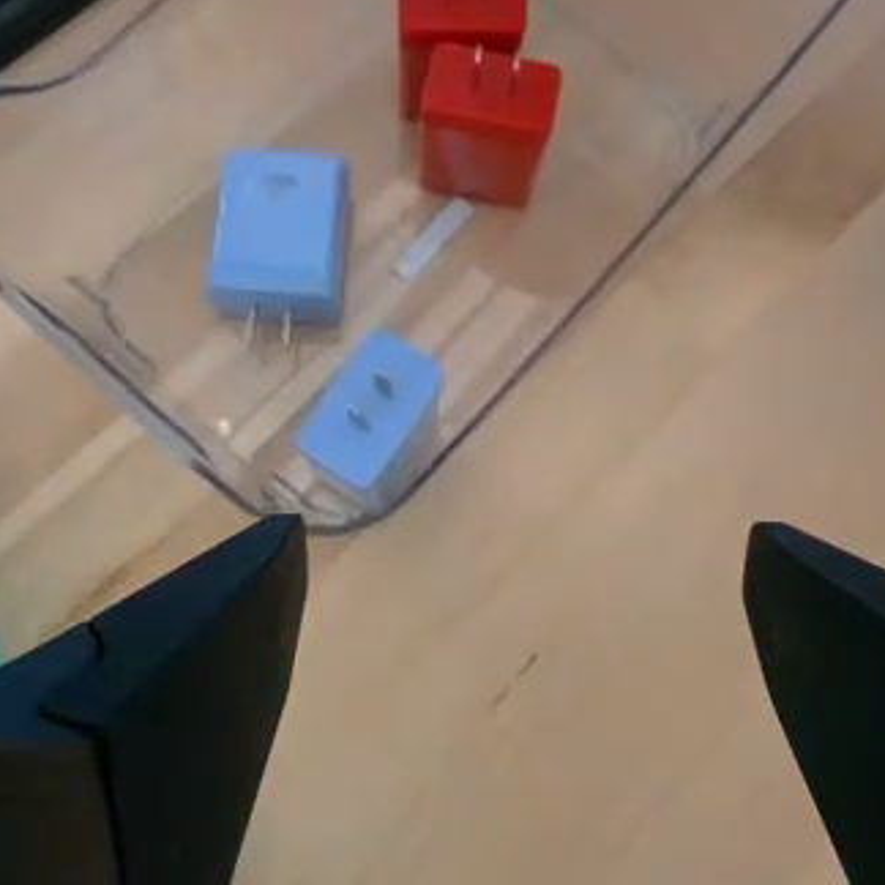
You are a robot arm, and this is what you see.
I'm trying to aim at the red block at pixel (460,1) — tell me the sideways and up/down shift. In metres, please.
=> left: 0.004, up: 0.082
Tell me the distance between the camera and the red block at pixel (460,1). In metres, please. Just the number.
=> 0.308
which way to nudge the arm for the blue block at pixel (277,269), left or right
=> left
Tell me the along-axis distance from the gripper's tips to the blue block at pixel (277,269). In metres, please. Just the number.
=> 0.211
